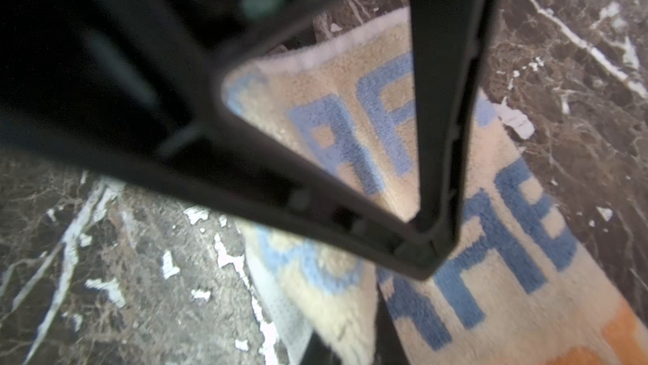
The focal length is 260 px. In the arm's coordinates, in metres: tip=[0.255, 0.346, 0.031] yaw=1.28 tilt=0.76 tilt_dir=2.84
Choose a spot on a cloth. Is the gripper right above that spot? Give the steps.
Cloth: at (519, 307)
Going straight down, the gripper lands at: (349, 293)
Error right in the image ≈ 0.073 m
Error up in the image ≈ -0.010 m
Image right, in the arm's axes = (cos(yaw), sin(yaw)) = (cos(1.28), sin(1.28)) = (0.287, 0.958)
Image up, in the arm's axes = (-sin(yaw), cos(yaw)) = (-0.958, 0.287)
Move = error right · image right + error up · image up = 0.073 · (0.287, 0.958) + (-0.010) · (-0.958, 0.287) = (0.031, 0.067) m
Goal = tip + move = (0.255, 0.346) + (0.031, 0.067) = (0.286, 0.413) m
Distance to move = √(0.031² + 0.067²) = 0.074 m
Lined up (within 0.02 m)? 0.074 ≥ 0.02, so no
